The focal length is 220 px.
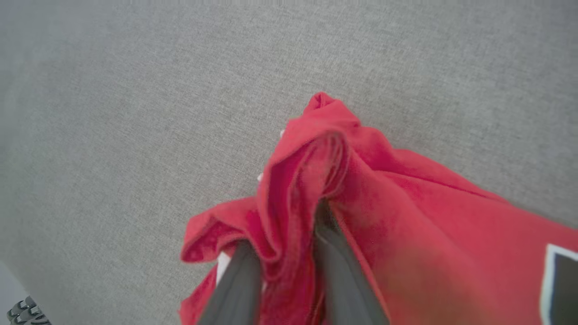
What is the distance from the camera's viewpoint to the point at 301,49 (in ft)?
0.511

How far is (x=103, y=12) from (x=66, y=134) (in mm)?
135

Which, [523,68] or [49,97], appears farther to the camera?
[49,97]

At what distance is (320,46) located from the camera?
0.505ft

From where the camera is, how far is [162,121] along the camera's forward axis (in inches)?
6.43

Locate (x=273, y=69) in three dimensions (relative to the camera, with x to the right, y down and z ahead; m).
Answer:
(-0.011, -0.064, 0.155)

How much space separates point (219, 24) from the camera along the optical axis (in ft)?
0.584

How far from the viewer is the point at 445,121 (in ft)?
0.411

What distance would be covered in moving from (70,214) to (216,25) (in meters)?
0.190

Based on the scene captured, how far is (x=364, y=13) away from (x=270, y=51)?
0.071 meters

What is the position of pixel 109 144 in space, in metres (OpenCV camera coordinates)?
(-0.139, -0.013, 0.170)

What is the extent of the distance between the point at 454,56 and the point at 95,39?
304mm

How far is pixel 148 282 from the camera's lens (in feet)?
0.469

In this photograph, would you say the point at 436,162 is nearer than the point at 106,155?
Yes

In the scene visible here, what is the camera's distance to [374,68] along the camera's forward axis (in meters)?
0.142

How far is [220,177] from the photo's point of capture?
143mm

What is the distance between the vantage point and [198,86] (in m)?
0.164

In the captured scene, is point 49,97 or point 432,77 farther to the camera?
point 49,97

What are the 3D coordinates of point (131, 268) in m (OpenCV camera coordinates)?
(-0.106, 0.073, 0.148)

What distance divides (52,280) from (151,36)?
0.716 feet

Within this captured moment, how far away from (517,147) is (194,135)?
0.631 ft
